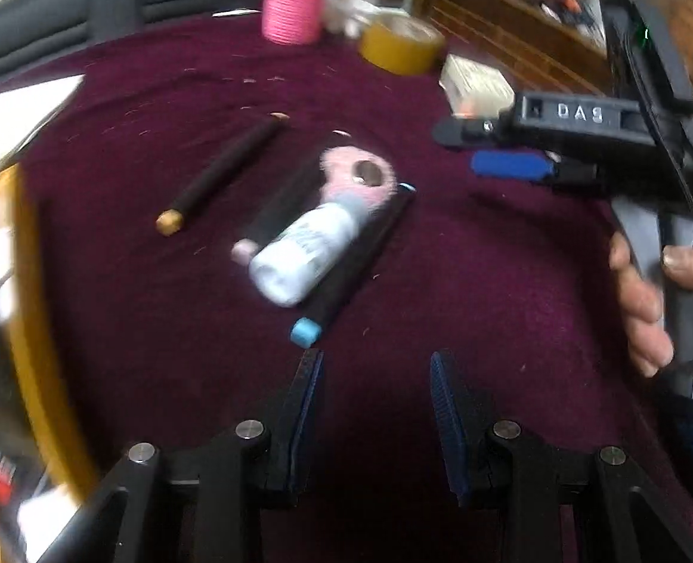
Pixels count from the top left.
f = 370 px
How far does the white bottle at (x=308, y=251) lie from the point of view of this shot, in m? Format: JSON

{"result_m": 0.18}

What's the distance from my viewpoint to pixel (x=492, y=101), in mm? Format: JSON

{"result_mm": 316}

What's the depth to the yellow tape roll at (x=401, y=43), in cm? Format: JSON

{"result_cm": 36}

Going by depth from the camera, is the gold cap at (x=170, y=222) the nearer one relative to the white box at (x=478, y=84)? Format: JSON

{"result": true}

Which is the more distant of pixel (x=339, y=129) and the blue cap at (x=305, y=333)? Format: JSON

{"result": "pixel (x=339, y=129)"}

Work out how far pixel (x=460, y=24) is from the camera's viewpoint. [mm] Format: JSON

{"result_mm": 989}

